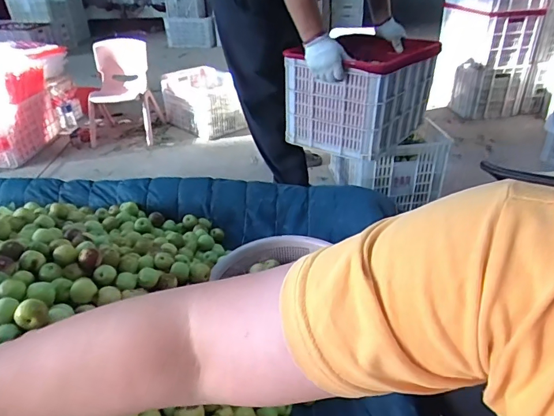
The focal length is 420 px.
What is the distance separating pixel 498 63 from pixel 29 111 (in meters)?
2.48

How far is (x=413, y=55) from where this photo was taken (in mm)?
1354

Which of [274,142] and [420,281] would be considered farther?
[274,142]

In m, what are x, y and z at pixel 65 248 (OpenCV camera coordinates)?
(-0.298, 0.057, 0.596)

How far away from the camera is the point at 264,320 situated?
275 millimetres

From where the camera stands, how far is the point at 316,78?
128.3 cm

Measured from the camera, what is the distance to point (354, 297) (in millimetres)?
245

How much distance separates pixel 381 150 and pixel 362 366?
1.17 metres

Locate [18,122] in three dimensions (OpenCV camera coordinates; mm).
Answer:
(-1187, -391, 1946)

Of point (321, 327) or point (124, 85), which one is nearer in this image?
point (321, 327)

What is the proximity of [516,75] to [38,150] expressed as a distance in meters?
2.57

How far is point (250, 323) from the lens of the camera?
276 mm

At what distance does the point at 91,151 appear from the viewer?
2081mm

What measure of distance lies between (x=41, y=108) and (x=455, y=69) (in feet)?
7.49

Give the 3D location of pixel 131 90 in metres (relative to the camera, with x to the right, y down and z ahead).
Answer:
(-0.755, -0.609, 2.194)

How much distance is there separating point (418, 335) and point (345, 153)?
115.1 centimetres

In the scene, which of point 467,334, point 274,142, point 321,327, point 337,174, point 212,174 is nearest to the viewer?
point 467,334

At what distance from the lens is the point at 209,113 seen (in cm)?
217.5

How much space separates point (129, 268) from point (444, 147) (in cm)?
122.1

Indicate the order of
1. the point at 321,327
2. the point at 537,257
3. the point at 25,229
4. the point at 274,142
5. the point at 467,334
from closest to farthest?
the point at 537,257
the point at 467,334
the point at 321,327
the point at 25,229
the point at 274,142

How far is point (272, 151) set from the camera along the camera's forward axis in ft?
5.23

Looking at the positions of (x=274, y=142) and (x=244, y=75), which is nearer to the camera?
(x=244, y=75)

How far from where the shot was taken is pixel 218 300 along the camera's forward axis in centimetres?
29.3
